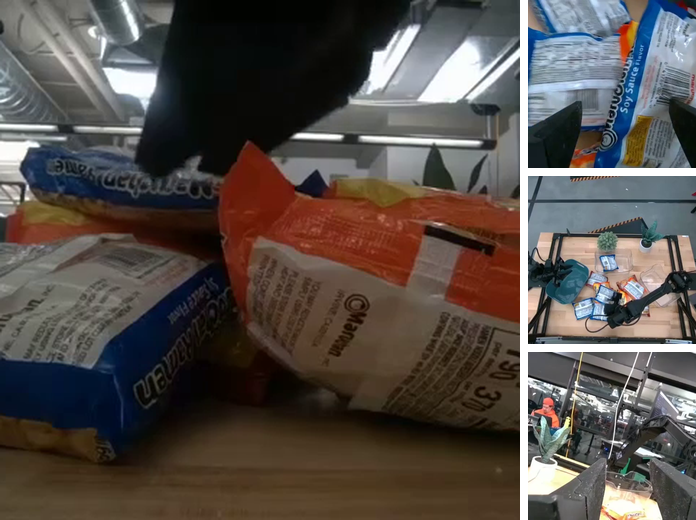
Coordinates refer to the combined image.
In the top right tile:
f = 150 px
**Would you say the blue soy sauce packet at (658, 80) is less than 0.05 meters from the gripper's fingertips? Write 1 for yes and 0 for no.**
1

